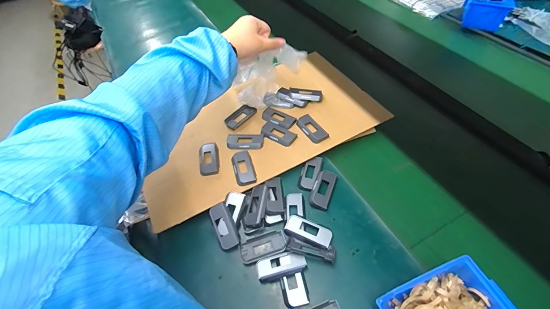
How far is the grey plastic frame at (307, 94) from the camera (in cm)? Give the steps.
Edges: (290, 93), (322, 96)
Actual size ≈ 7.4 cm
Apparent size = sqrt((322 - 290)^2 + (96 - 93)^2) = 32 px
Focal length ≈ 270 px
Distance from the camera = focal length * actual size / apparent size = 270 * 7.4 / 32 = 62.4 cm
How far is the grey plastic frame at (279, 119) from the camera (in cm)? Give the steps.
Edges: (263, 112), (294, 123)
Actual size ≈ 7.4 cm
Apparent size = sqrt((294 - 263)^2 + (123 - 112)^2) = 33 px
Distance from the camera = focal length * actual size / apparent size = 270 * 7.4 / 33 = 60.5 cm
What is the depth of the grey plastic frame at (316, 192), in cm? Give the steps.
Edges: (328, 170), (316, 208)
Actual size ≈ 7.1 cm
Apparent size = sqrt((328 - 316)^2 + (208 - 170)^2) = 40 px
Distance from the camera = focal length * actual size / apparent size = 270 * 7.1 / 40 = 47.9 cm
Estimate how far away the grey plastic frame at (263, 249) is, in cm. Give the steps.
Edges: (241, 255), (286, 239)
Actual size ≈ 8.0 cm
Apparent size = sqrt((286 - 241)^2 + (255 - 239)^2) = 48 px
Distance from the camera = focal length * actual size / apparent size = 270 * 8.0 / 48 = 45.0 cm
